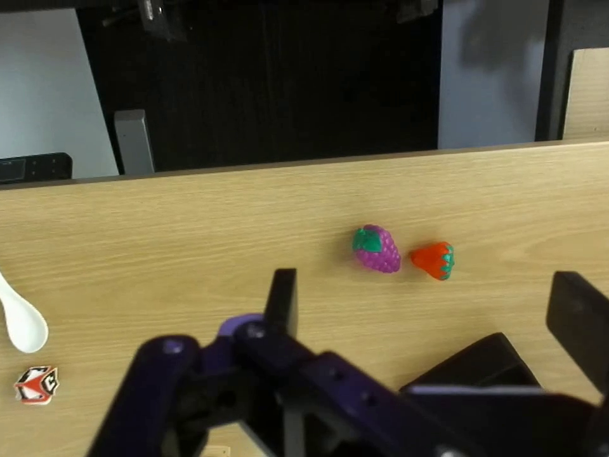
Q: Figure out the depth difference between the strawberry toy near column 434, row 260 and the closer pixel column 568, row 348
Give it in inches. A rough figure will do.
A: 16 inches
Q: How far away does pixel column 467, row 377 sit from the point where this was shot? Give it in inches. A rough figure will do.
A: 23 inches
Q: From this vantage point, how far off is pixel column 190, row 288? Give it in inches. A rough figure will do.
A: 23 inches
Q: Relative to the holder near column 479, row 363, how far back does pixel column 87, row 79 sit? Give it in inches. A rough figure will do.
A: 23 inches
Q: how far between the holder near column 479, row 363 and the purple berry toy near column 379, row 251
Give it in inches. A rough figure will do.
A: 9 inches
Q: Pixel column 431, row 89: less than 30 inches from camera?
A: No
Q: Which is nearer to us in this shot, pixel column 390, row 424 or the purple berry toy near column 379, row 251?
A: Pixel column 390, row 424
Q: Give the 3D distance separating pixel column 390, row 424 and the strawberry toy near column 434, row 260. Give it in inches. A rough figure will do.
A: 19 inches
